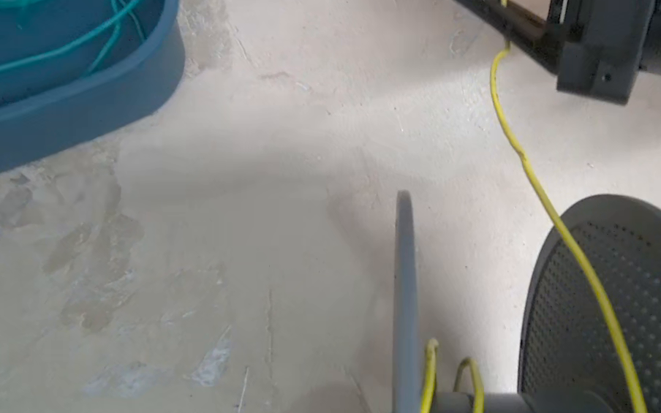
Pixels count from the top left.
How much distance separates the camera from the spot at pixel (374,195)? 30.1 centimeters
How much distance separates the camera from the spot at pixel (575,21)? 18.1 centimeters
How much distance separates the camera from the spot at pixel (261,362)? 27.5 centimeters
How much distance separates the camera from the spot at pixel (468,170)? 30.6 centimeters
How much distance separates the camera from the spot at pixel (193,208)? 29.7 centimeters
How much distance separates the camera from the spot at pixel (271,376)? 27.3 centimeters
